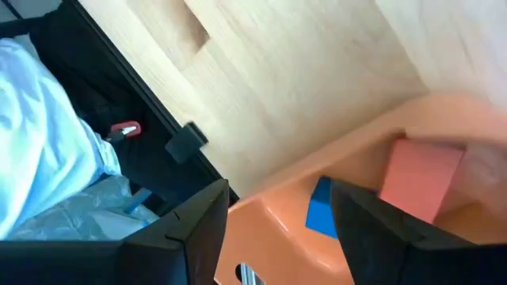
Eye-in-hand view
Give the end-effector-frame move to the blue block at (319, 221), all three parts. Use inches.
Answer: 1.4 inches right, 2.5 inches down and 2.3 inches forward
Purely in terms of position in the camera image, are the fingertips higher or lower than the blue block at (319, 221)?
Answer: higher
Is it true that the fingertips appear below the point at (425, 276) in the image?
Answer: no
